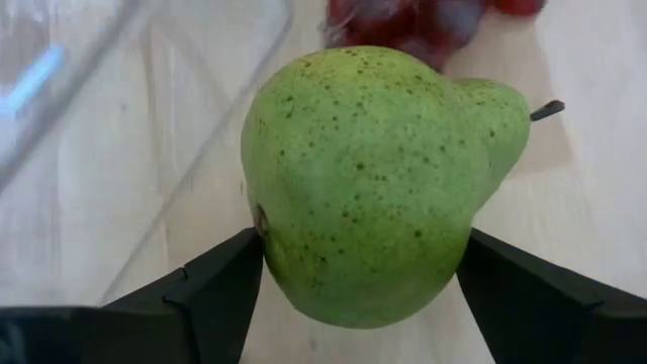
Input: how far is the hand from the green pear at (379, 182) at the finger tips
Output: The gap is 42 millimeters.
